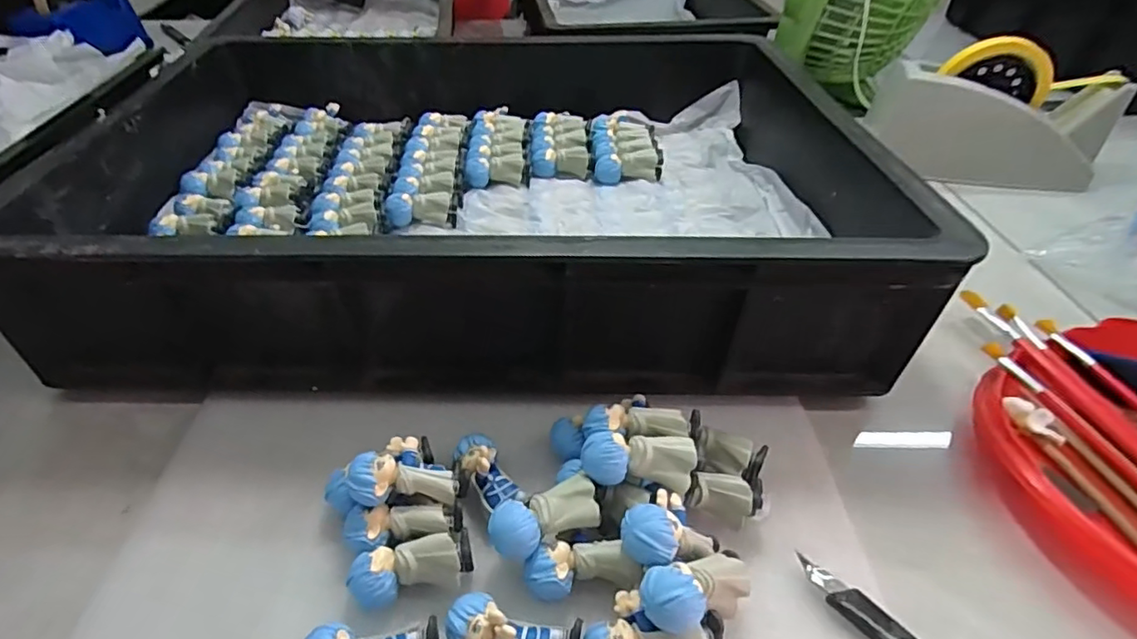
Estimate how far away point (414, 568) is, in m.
0.28
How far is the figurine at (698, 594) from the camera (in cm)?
26.0
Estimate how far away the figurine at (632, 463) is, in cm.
29.5
